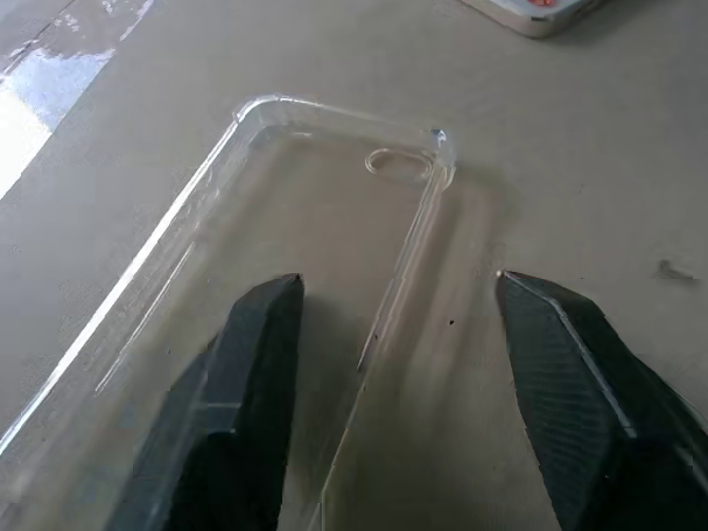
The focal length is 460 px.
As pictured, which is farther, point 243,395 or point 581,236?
point 581,236

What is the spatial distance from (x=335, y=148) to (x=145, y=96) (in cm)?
6.7

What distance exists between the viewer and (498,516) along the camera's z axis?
0.263 ft

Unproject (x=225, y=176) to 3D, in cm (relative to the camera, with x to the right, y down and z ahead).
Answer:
(-3.5, -2.5, 12.7)

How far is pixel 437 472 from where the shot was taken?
0.281 ft

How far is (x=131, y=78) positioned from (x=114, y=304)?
8.7 cm

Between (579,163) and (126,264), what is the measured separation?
0.119 meters

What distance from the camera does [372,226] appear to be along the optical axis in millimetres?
117

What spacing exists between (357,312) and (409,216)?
2.9cm

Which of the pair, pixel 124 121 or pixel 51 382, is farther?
pixel 124 121

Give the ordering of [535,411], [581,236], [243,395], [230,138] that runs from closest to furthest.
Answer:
[243,395]
[535,411]
[581,236]
[230,138]

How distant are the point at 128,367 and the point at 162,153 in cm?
6.4

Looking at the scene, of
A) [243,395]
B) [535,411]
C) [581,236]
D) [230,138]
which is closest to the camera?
[243,395]

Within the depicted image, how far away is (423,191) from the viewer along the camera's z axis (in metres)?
0.121

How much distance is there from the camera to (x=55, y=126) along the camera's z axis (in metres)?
0.142

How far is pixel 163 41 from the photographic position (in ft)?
0.534

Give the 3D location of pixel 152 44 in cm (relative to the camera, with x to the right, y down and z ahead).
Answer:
(-7.2, -7.9, 16.2)

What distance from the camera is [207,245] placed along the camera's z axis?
0.378 ft

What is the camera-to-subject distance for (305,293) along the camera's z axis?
108 mm

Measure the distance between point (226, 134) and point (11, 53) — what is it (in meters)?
0.101

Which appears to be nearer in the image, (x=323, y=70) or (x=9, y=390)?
(x=9, y=390)

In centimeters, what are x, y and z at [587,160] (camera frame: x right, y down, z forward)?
(6.3, -2.8, 12.2)

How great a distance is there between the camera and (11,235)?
0.389ft
